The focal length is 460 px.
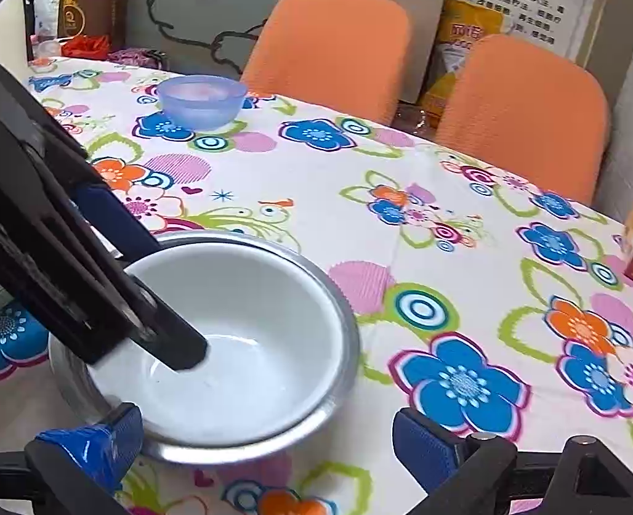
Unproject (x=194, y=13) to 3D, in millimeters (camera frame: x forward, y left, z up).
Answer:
(1540, 438, 944)

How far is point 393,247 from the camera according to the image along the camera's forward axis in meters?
0.365

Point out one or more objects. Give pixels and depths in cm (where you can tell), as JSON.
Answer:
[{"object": "wider metal bowl", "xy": [334, 382], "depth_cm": 16.7}, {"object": "white bowl", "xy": [247, 345], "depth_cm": 22.8}, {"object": "blue translucent bowl", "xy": [202, 100]}]

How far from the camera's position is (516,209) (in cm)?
47.4

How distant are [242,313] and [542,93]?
91.4 centimetres

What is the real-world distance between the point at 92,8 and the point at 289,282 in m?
1.754

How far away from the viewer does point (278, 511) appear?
18.2 centimetres

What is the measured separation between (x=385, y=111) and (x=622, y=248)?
1.921 feet

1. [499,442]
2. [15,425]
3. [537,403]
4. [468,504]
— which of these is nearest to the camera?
[468,504]

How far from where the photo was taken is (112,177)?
1.238 feet

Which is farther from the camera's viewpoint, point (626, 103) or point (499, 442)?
point (626, 103)

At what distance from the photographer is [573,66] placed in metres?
0.840

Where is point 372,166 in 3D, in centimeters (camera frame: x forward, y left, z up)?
(48.1, -6.0, 9.7)

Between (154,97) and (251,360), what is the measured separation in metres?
0.457

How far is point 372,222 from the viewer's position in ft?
1.276

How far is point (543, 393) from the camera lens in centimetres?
26.7

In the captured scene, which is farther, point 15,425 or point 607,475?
point 15,425

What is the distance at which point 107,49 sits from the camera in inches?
57.41
